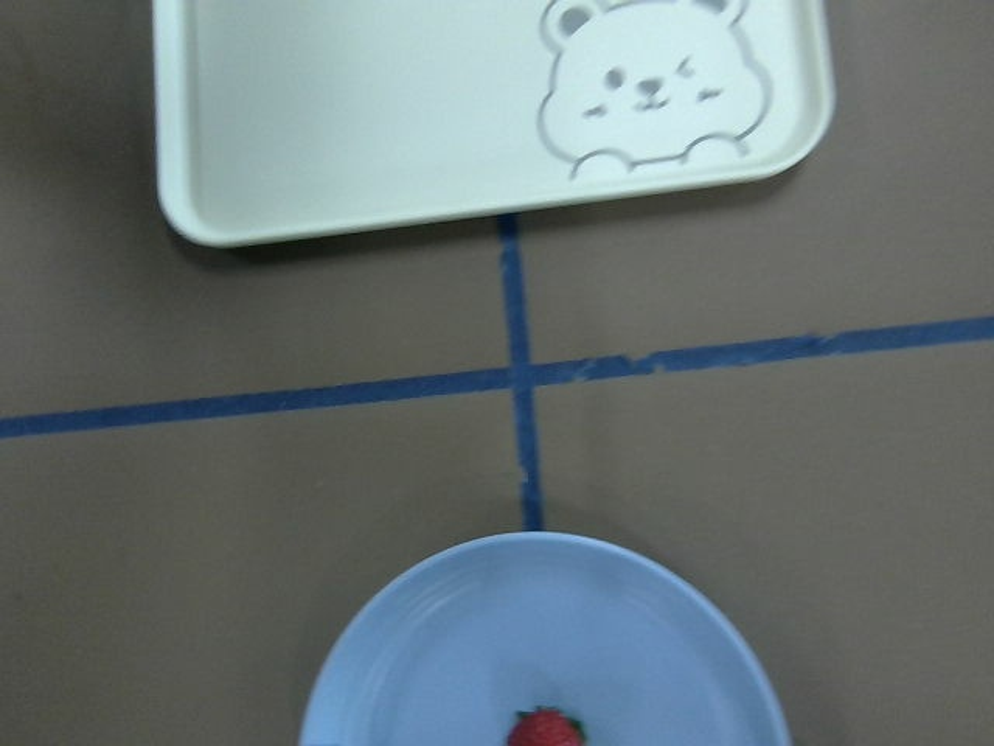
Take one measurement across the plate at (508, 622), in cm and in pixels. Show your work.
Actual span ≈ 16.5 cm
Edge pixels: (339, 639), (743, 639)
Span in pixels = 743 - 339 = 404 px
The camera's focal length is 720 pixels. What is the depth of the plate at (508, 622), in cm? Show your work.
Distance from the camera = focal length * actual span / span in pixels = 720 * 16.5 / 404 = 29.4 cm
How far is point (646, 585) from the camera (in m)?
0.297
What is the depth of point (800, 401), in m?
0.312
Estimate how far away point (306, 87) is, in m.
0.347
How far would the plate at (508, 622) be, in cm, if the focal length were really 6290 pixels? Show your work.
Distance from the camera = focal length * actual span / span in pixels = 6290 * 16.5 / 404 = 256.9 cm
